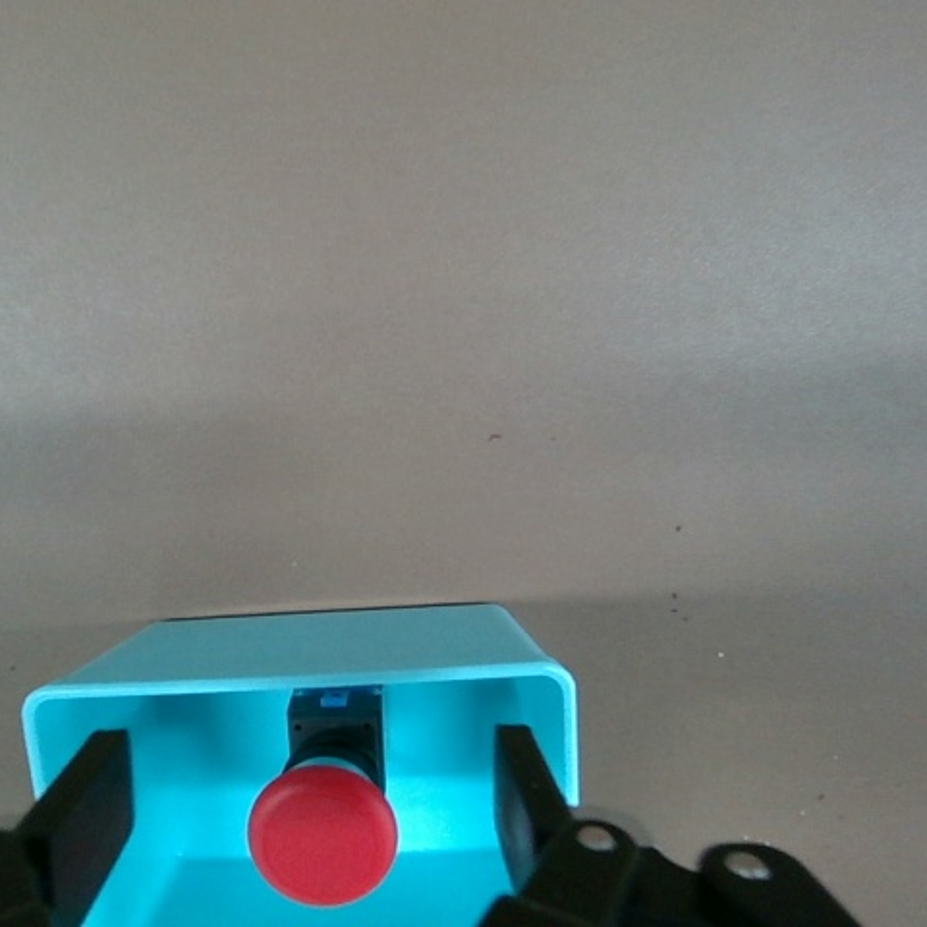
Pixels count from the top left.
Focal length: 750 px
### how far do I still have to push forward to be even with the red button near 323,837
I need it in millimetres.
21 millimetres

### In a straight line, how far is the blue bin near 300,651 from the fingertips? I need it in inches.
2.1 inches

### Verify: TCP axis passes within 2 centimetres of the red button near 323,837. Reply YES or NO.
NO

